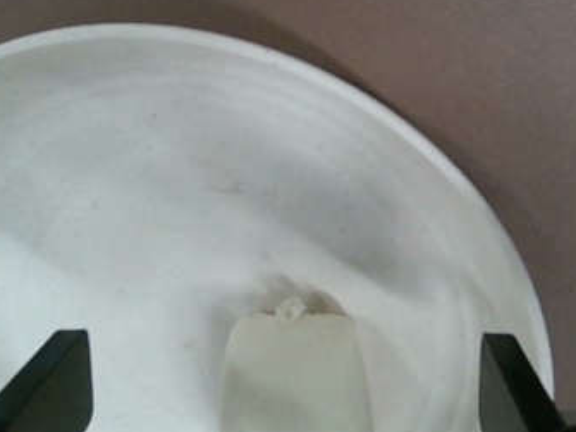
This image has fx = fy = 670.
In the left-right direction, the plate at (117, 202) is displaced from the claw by 4.8 centimeters left.
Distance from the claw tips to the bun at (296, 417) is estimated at 1.1 centimeters.
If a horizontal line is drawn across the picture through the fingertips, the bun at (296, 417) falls below it.
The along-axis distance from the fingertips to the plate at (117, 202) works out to 2.4 centimeters.
